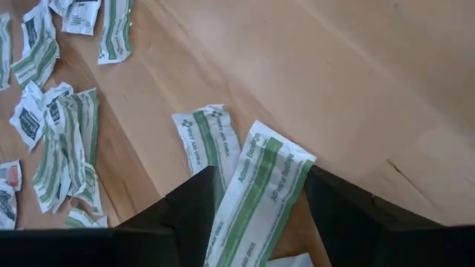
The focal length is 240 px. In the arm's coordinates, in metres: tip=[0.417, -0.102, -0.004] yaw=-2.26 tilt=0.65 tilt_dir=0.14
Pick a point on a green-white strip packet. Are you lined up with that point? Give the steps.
Green-white strip packet: at (261, 194)
Going straight down, the gripper lands at: (271, 173)
Gap right in the image ≈ -0.005 m
Gap up in the image ≈ -0.011 m
Image right, in the arm's axes = (cos(yaw), sin(yaw)) = (cos(-2.26), sin(-2.26)) = (-0.636, -0.772)
Image up, in the arm's axes = (-sin(yaw), cos(yaw)) = (0.772, -0.636)
Move = gap right * image right + gap up * image up = -0.005 * (-0.636, -0.772) + (-0.011) * (0.772, -0.636) = (-0.005, 0.011) m
Target = tip + move = (0.417, -0.102) + (-0.005, 0.011) = (0.412, -0.091) m
Length of the move = sqrt((-0.005)^2 + 0.011^2) = 0.012 m
Lined up (within 0.02 m)? 0.012 < 0.02, so yes
